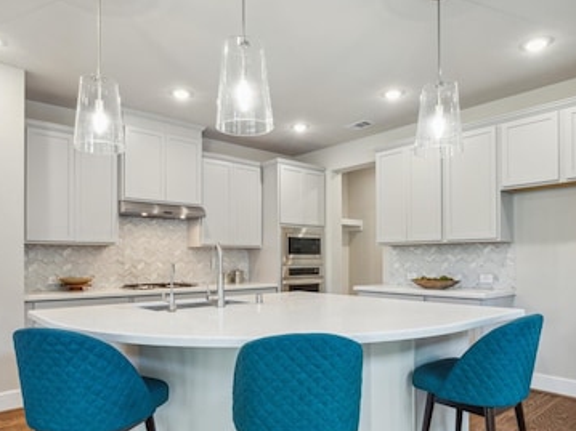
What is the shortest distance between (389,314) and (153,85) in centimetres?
289

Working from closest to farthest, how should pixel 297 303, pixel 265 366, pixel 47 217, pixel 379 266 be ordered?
pixel 265 366
pixel 297 303
pixel 47 217
pixel 379 266

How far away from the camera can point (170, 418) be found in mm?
2018

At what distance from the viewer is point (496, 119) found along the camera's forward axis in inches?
163

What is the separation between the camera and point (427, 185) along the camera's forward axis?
182 inches

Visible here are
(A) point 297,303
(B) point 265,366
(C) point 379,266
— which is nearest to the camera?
(B) point 265,366

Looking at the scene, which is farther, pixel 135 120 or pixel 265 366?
pixel 135 120

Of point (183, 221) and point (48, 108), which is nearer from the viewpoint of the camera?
point (48, 108)

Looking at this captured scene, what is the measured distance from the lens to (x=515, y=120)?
4040mm

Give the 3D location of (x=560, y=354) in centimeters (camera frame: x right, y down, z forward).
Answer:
(234, 120, 384)

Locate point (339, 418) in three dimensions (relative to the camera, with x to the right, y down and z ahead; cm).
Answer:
(17, 69, 148)

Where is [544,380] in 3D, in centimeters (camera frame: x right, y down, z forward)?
(224, 145, 389)

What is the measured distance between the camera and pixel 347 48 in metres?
3.37

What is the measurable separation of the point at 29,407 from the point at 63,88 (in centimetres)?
316

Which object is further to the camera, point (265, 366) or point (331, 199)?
point (331, 199)

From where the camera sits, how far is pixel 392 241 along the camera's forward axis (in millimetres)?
4889

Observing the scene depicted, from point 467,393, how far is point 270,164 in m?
4.14

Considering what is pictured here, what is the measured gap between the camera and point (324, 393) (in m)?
1.46

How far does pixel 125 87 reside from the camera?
401 cm

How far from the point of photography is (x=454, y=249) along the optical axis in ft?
15.4

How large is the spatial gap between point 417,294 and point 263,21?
275cm

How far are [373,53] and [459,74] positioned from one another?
84cm

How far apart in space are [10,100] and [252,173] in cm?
265
